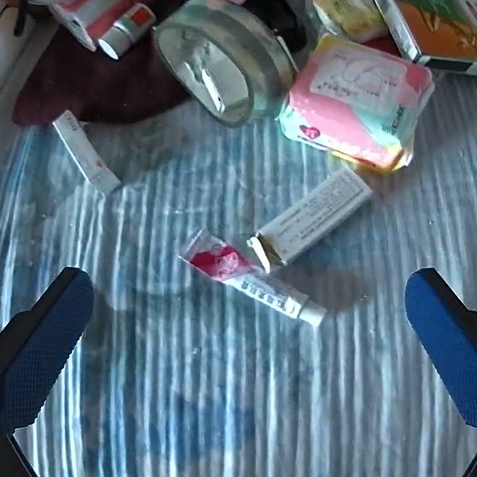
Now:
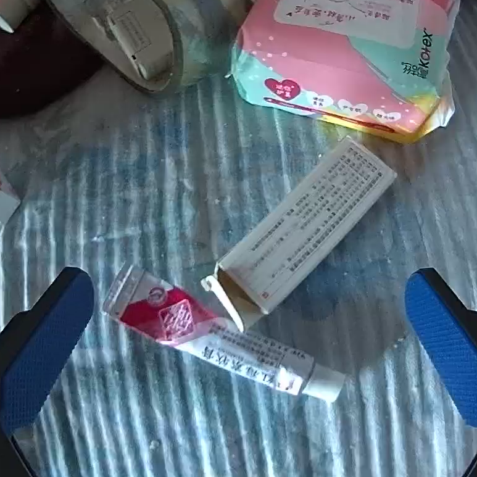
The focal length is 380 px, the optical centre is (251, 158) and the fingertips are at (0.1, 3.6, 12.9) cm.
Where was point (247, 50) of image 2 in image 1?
[291, 106]
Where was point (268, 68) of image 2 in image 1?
[302, 118]
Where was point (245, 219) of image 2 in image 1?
[277, 209]
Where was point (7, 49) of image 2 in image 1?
[114, 72]
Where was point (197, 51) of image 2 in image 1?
[260, 103]
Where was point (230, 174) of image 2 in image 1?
[270, 181]
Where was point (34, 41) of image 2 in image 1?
[136, 69]
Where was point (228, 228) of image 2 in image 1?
[265, 213]
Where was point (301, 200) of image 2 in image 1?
[312, 199]
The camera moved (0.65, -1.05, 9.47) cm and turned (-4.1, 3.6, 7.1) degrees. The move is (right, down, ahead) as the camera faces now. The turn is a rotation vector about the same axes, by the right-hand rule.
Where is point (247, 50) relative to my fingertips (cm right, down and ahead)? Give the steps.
In image 1: (291, 106)
Lens distortion: too large to triangulate
Estimated depth ≈ 14.2 cm
Right of the camera = (x - centre x) × depth / focal length = (247 - 251) × 14.2 / 380 = -0.1 cm
Down from the camera = (y - centre y) × depth / focal length = (50 - 158) × 14.2 / 380 = -4.0 cm
Offset = (right, down, depth) - fingertips = (-0.1, -4.0, 14.2) - (0.1, 3.6, 12.9) = (-0.2, -7.6, 1.3) cm
Would the fingertips close on that exact spot? no
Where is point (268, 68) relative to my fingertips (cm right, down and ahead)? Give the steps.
In image 1: (302, 118)
Lens distortion: too large to triangulate
Estimated depth ≈ 14.4 cm
Right of the camera = (x - centre x) × depth / focal length = (268 - 251) × 14.4 / 380 = 0.6 cm
Down from the camera = (y - centre y) × depth / focal length = (68 - 158) × 14.4 / 380 = -3.4 cm
Offset = (right, down, depth) - fingertips = (0.6, -3.4, 14.4) - (0.1, 3.6, 12.9) = (0.5, -7.0, 1.5) cm
Would the fingertips close on that exact spot? no
